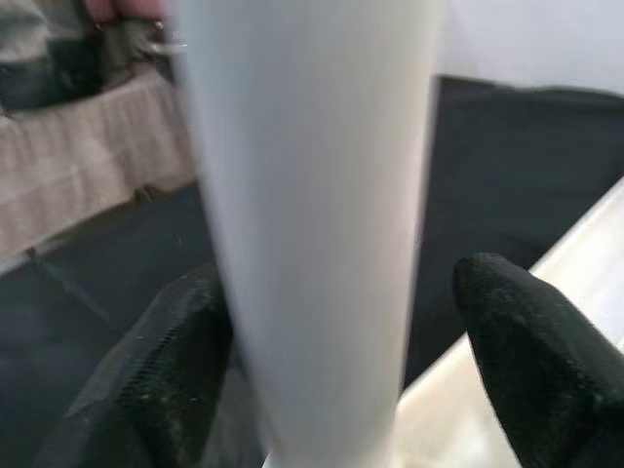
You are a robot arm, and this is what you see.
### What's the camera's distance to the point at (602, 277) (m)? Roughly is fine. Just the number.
0.24

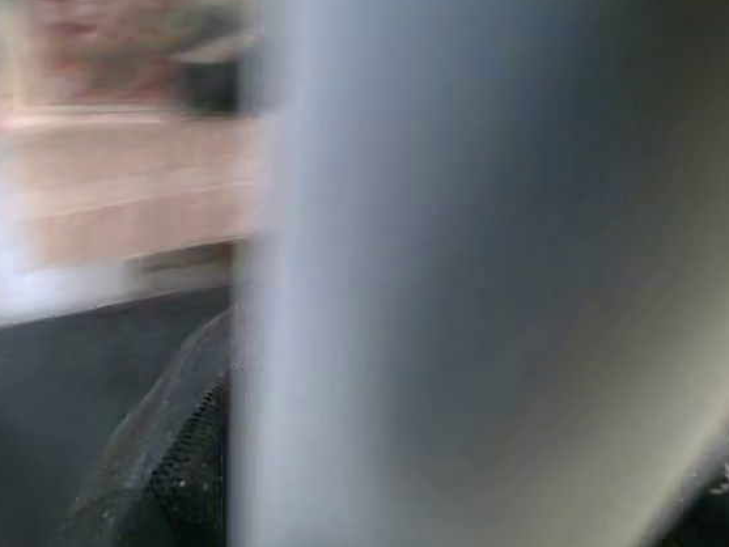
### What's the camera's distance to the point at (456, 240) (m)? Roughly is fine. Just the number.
0.05

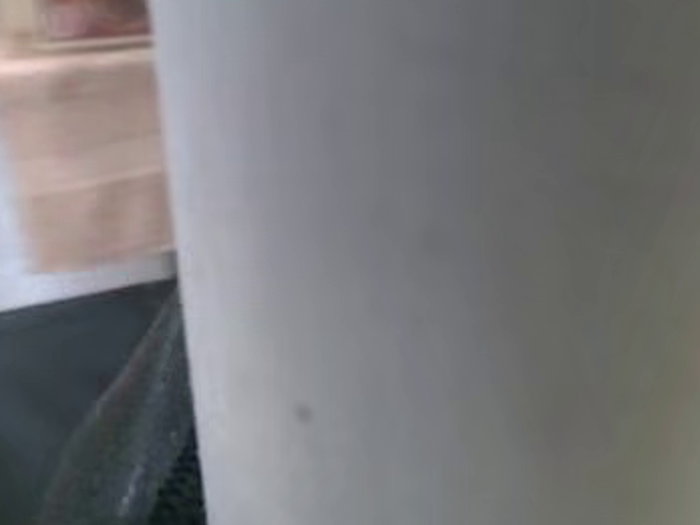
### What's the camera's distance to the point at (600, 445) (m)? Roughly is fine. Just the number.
0.05

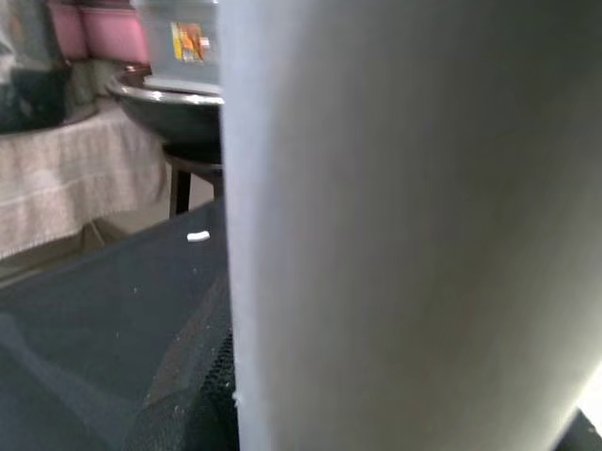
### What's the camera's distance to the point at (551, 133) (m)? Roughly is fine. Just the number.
0.04

